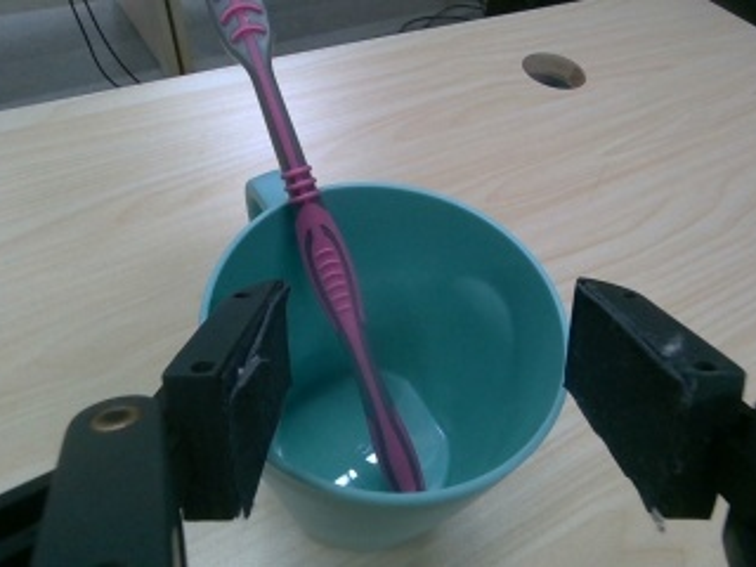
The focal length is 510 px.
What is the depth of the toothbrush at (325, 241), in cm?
14.6
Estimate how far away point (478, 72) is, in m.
0.376
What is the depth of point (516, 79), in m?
0.375
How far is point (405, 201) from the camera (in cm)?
14.7
